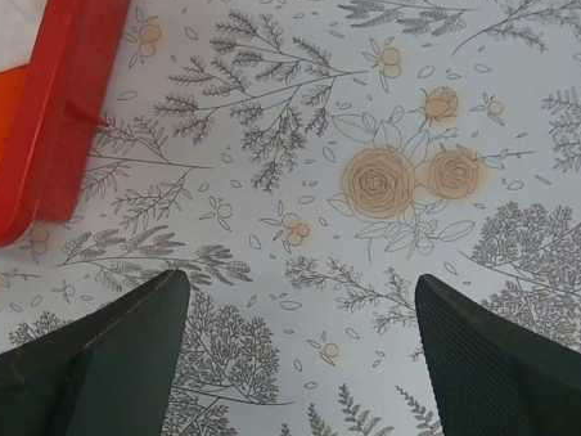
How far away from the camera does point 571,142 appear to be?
10.50 inches

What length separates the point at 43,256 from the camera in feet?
0.93

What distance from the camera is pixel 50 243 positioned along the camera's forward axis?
11.20 inches

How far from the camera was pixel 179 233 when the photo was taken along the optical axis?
0.28 m

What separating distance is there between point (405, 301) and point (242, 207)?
0.332 feet

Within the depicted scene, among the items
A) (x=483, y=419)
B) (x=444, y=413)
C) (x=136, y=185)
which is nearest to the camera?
(x=483, y=419)

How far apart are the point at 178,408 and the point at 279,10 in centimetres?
22.7

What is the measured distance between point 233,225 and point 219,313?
0.05 metres

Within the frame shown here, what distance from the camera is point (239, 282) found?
0.896 ft

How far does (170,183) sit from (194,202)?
18 millimetres

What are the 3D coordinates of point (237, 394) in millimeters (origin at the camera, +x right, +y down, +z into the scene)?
(-28, 94, 267)

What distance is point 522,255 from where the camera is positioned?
0.26 metres

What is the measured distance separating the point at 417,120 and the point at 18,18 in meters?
0.21

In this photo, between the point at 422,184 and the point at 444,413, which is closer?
the point at 444,413

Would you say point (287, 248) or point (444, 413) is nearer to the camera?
point (444, 413)

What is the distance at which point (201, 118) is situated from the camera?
0.935 feet

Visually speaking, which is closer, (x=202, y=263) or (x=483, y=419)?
(x=483, y=419)

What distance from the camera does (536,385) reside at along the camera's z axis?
71mm

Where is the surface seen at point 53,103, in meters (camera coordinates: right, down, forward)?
(-0.100, -0.048, 0.214)

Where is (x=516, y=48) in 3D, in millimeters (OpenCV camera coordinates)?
(125, -94, 275)

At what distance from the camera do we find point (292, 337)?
0.878ft

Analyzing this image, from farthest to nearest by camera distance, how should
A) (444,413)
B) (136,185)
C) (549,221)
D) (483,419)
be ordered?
(136,185) → (549,221) → (444,413) → (483,419)

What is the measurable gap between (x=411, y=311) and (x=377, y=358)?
30 mm
